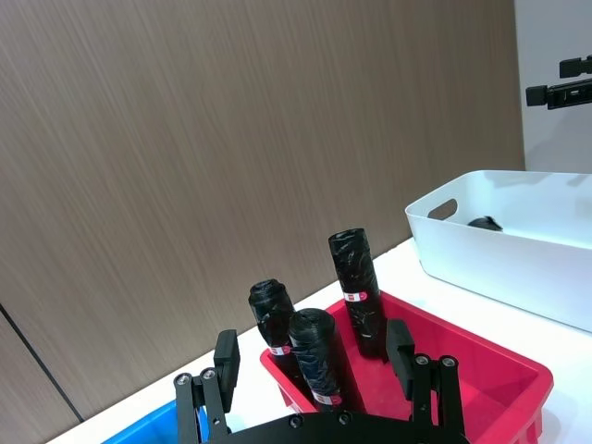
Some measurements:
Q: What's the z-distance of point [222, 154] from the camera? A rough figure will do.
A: 0.54 metres.
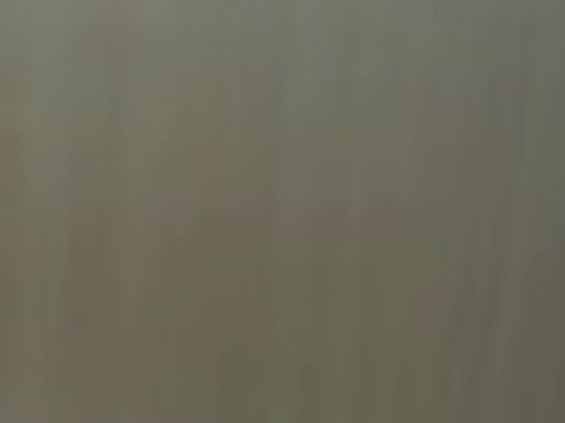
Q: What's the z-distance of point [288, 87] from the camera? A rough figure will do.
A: 0.46 metres.
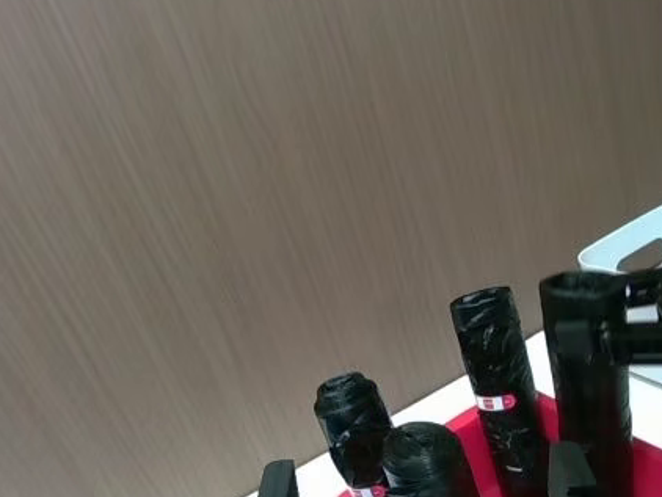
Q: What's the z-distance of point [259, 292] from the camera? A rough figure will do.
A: 0.57 metres.
